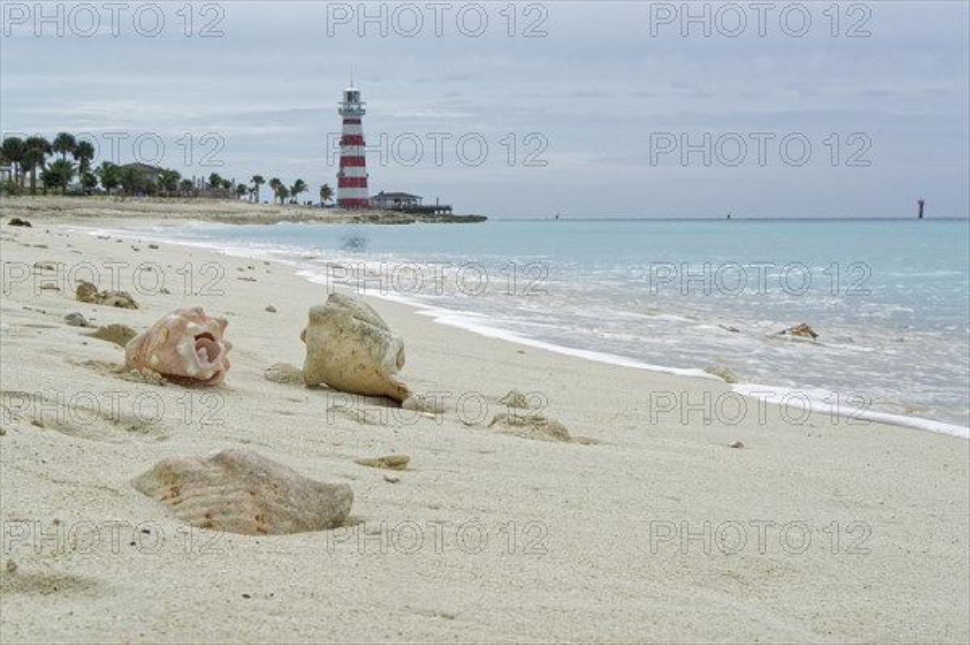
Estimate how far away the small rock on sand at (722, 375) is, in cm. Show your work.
Endpoints: (706, 366), (737, 381)
Real size ~ 27.2 cm
Size in the image = sqrt((737 - 706)**2 + (381 - 366)**2) = 34 px
Focal length ~ 1030 px
Distance = focal length * real size / size in the image = 1030 * 27.2 / 34 = 824.0 cm
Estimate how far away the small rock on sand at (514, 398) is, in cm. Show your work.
Endpoints: (499, 399), (529, 402)
Real size ~ 17.8 cm
Size in the image = sqrt((529 - 499)**2 + (402 - 399)**2) = 30 px
Distance = focal length * real size / size in the image = 1030 * 17.8 / 30 = 611.1 cm
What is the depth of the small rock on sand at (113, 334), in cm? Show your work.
Endpoints: (89, 334), (137, 333)
Real size ~ 29.0 cm
Size in the image = sqrt((137 - 89)**2 + (334 - 333)**2) = 48 px
Distance = focal length * real size / size in the image = 1030 * 29.0 / 48 = 622.3 cm
